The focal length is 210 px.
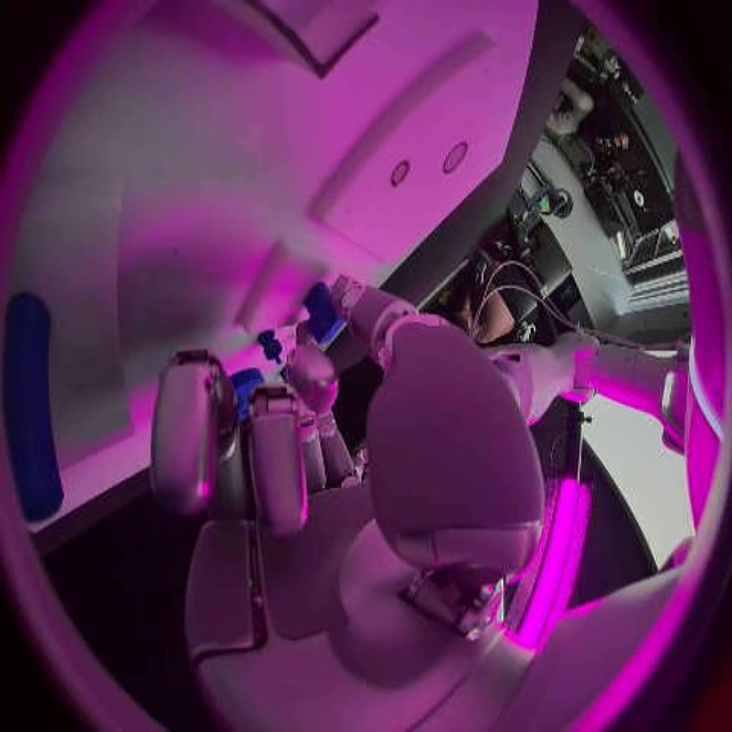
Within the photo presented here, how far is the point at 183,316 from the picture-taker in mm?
71

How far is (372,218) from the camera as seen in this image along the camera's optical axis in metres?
0.109

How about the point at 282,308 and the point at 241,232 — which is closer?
the point at 241,232

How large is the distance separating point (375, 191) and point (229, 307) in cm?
8.9

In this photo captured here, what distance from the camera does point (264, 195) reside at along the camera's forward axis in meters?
0.063

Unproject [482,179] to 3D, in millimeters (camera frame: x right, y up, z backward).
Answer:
(130, 160, -162)

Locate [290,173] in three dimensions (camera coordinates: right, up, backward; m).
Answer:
(-0.027, 0.059, -0.062)

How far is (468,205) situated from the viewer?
204 millimetres

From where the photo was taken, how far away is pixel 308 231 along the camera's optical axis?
0.092 m

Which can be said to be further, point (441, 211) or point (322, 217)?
point (441, 211)

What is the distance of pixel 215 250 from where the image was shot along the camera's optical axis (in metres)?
0.064

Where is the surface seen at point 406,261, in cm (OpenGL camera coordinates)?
(5.3, 9.7, -22.2)

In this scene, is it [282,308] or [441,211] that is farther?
[441,211]

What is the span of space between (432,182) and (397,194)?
0.034 metres

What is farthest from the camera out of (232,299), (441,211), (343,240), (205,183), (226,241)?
(441,211)

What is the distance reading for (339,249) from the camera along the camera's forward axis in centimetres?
12.0

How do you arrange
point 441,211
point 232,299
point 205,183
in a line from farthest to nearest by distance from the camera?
point 441,211, point 232,299, point 205,183

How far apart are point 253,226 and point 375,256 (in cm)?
10.8

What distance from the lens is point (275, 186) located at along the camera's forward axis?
0.206 ft

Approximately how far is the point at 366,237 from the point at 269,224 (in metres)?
0.066

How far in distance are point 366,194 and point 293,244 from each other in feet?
0.134

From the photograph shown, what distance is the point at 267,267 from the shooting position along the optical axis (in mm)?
90
